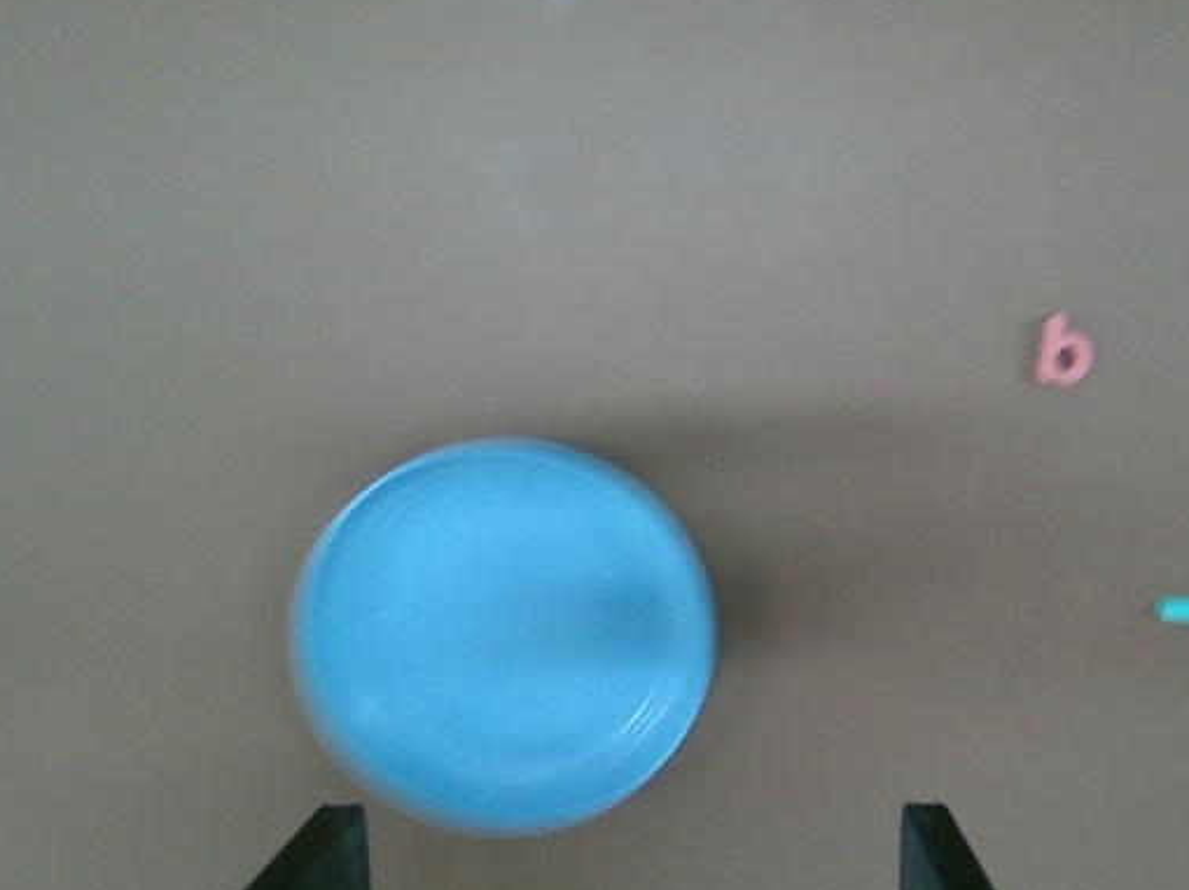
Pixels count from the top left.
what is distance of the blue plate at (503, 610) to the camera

I'd say 45.3 cm.

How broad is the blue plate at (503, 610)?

I'd estimate 20.1 cm.

